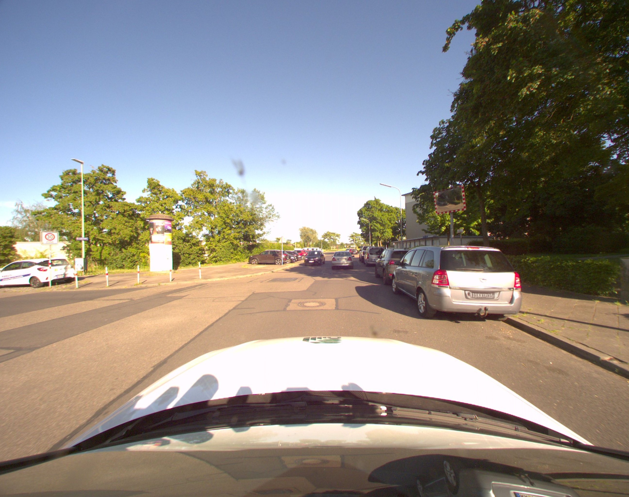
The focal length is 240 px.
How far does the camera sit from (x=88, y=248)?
2019cm

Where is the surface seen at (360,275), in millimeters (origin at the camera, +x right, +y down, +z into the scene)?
(2424, 1603, 13721)

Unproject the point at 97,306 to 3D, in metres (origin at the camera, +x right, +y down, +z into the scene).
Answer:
(-6.78, 1.80, 7.21)

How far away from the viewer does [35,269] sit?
12459mm

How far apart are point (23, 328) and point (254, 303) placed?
4926 millimetres

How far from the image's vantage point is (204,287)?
35.3 feet

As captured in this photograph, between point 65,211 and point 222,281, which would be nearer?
point 222,281

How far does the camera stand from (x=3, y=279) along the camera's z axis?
496 inches

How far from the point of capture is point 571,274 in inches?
265

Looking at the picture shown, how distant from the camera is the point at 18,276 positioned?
12.5 metres

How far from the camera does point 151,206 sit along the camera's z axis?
22.4m

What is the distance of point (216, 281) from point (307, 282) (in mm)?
5325

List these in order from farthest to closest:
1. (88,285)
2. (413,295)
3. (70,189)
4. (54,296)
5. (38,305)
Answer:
(70,189), (88,285), (54,296), (38,305), (413,295)

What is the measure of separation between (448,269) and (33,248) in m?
32.4

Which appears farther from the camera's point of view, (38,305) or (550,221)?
(550,221)

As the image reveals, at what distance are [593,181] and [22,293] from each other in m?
49.9

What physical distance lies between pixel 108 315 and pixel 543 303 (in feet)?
36.1

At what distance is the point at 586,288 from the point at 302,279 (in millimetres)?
10179

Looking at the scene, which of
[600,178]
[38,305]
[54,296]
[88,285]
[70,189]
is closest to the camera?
[38,305]

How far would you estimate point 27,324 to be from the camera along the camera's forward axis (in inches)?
216

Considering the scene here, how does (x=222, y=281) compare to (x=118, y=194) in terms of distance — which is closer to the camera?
(x=222, y=281)

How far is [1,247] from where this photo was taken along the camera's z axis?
19.3m

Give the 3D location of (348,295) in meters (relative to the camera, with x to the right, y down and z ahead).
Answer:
(0.95, 1.55, 7.66)
